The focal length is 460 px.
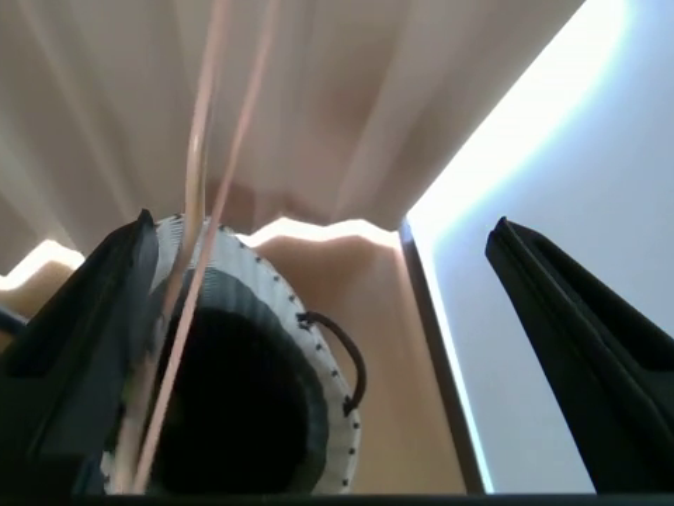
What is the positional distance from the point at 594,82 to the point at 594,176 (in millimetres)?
124

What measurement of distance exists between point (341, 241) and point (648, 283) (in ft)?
1.959

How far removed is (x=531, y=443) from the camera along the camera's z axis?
0.826 metres

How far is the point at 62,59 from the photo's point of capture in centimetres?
51.0

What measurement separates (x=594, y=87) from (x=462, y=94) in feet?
0.628

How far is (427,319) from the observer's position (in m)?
1.043

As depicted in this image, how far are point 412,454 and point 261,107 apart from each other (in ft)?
2.428

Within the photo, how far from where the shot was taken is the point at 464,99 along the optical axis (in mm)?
777

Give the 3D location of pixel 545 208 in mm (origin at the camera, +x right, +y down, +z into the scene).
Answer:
(320, -68, 741)

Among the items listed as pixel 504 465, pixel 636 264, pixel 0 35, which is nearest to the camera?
pixel 0 35

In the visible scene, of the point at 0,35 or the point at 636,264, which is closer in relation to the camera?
the point at 0,35

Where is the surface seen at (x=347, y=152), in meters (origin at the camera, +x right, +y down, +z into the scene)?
(0.019, -0.194, 0.893)

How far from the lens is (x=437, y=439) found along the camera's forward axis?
0.982 meters

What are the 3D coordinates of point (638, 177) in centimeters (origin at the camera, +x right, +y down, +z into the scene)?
(37.0, -9.3, 60.1)

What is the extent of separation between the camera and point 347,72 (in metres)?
0.699

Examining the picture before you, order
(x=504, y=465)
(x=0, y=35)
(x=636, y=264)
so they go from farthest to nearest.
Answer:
(x=504, y=465), (x=636, y=264), (x=0, y=35)

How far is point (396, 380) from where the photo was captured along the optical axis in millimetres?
1001

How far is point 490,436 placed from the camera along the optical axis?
3.022 ft

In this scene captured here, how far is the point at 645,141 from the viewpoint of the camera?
0.588 meters

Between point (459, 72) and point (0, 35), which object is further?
point (459, 72)

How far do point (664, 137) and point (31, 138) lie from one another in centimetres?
81.3

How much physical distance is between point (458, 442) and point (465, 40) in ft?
2.455
